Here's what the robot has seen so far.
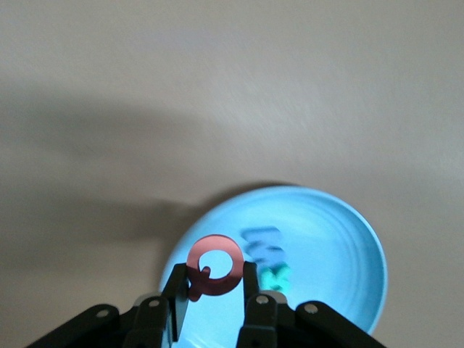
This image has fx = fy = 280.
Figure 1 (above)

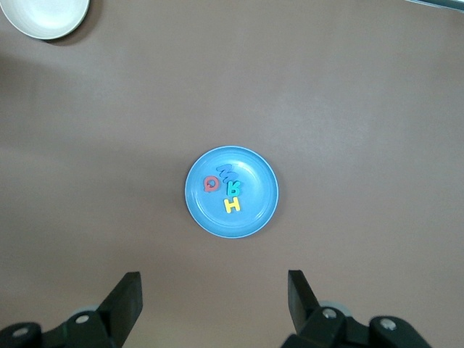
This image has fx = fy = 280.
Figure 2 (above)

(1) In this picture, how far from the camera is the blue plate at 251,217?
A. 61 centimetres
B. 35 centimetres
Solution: A.
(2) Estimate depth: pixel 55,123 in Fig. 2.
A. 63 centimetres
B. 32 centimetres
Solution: A.
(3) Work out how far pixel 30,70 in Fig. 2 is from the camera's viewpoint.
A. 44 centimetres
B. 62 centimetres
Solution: B.
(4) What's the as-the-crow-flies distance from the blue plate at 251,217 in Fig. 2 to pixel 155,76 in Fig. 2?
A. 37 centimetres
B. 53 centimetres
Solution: A.
